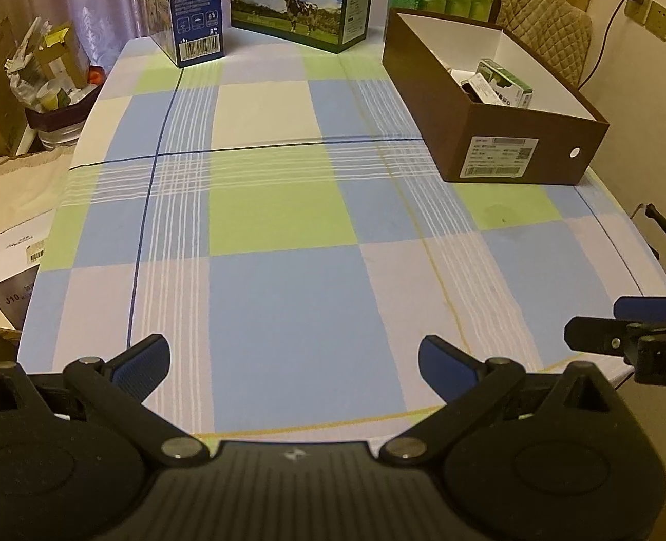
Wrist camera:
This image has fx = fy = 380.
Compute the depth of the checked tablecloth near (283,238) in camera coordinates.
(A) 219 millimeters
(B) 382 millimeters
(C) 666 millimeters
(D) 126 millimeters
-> (B) 382 millimeters
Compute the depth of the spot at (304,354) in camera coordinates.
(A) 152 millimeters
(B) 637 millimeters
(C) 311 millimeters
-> (C) 311 millimeters
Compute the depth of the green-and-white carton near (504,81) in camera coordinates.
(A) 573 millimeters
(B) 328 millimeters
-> (A) 573 millimeters
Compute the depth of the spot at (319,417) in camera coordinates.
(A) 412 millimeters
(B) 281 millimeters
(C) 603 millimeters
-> (B) 281 millimeters
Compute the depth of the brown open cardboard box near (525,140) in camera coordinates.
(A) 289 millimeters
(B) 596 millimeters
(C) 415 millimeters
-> (C) 415 millimeters
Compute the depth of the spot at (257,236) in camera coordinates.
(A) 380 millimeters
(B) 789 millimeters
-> (A) 380 millimeters
